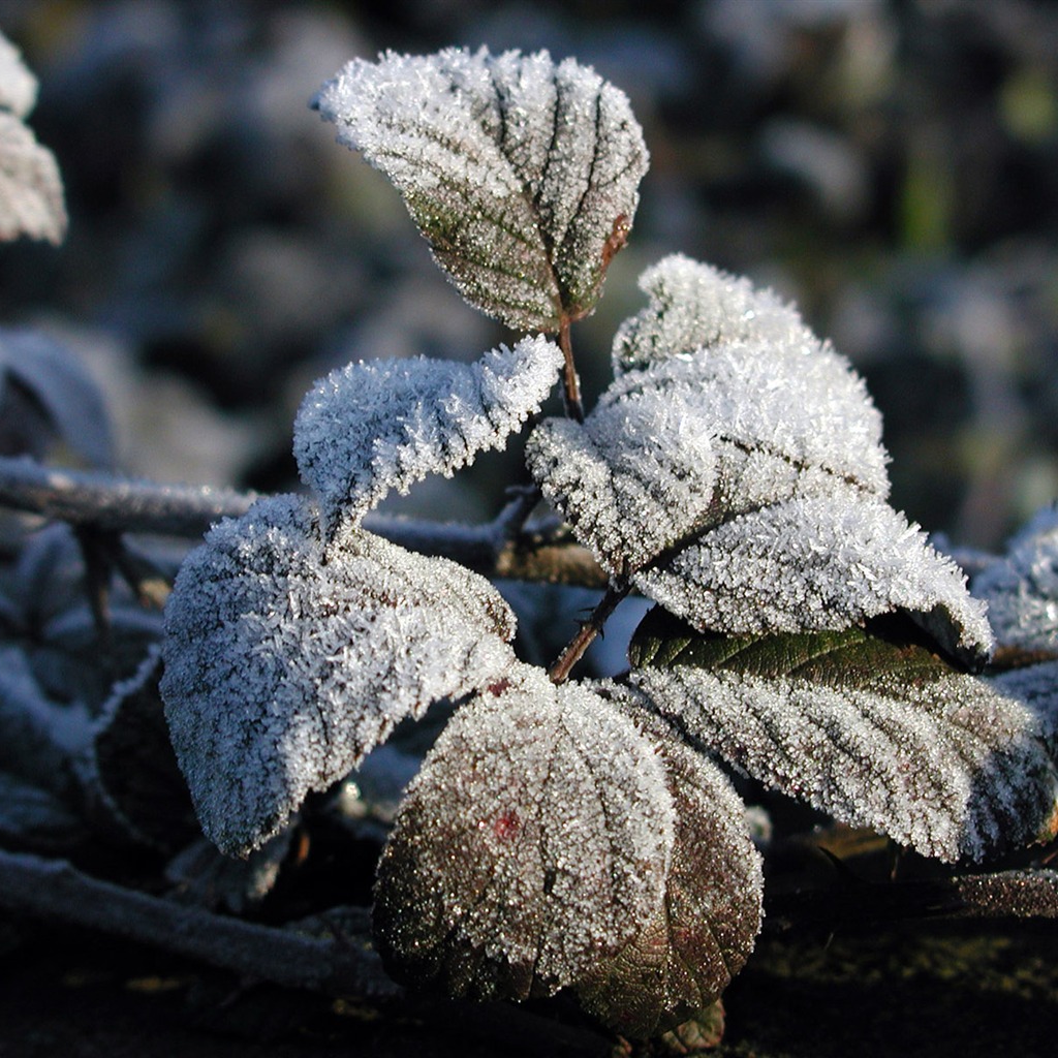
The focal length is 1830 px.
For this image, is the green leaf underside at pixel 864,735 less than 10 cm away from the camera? Nope
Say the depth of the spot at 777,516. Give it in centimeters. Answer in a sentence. The spot at 777,516 sits about 18 cm away.
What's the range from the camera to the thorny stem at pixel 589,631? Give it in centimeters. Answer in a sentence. I'd say 18 cm.
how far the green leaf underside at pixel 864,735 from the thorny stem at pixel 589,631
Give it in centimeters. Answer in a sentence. The distance is about 3 cm.
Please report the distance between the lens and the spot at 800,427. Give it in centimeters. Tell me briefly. Maybe 18 cm.
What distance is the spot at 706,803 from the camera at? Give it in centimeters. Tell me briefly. Maybe 17 cm.
